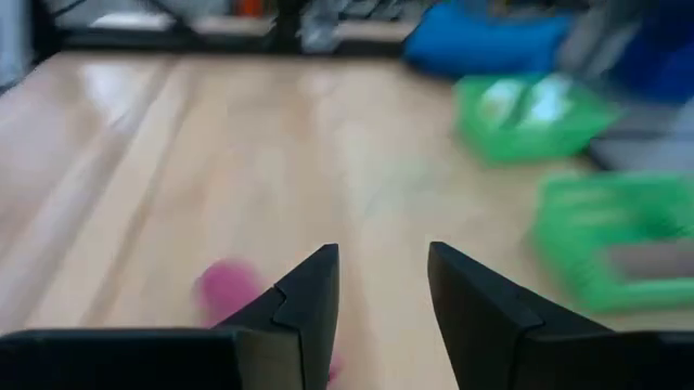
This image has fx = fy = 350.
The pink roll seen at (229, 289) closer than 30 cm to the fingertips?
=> Yep.
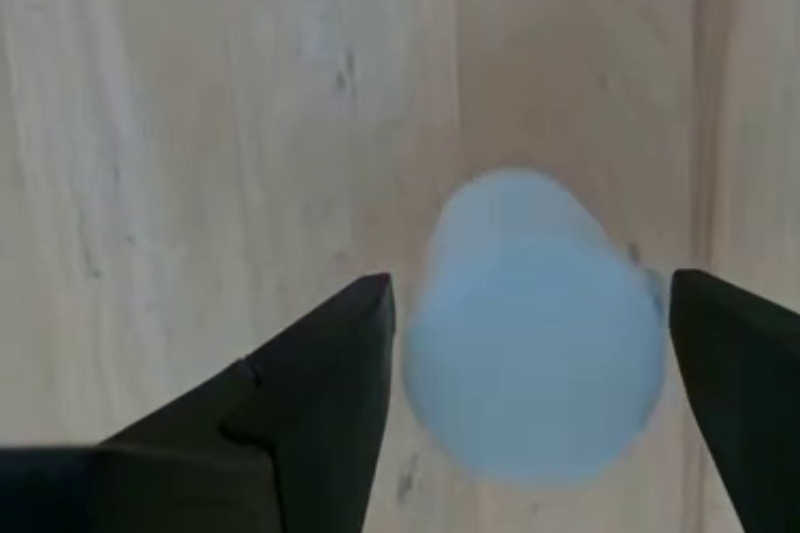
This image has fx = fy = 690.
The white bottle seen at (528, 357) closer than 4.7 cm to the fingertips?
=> Yep.
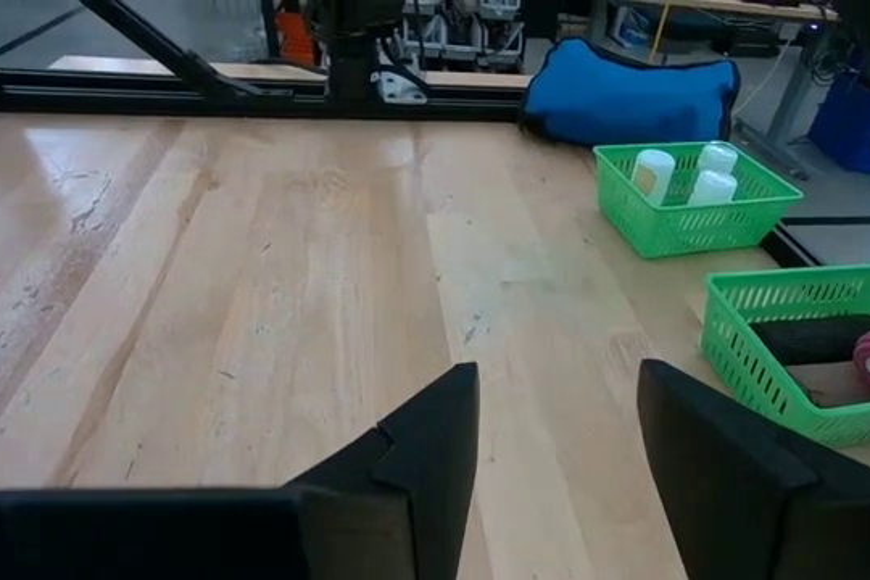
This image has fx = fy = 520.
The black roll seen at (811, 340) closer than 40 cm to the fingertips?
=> Yep.
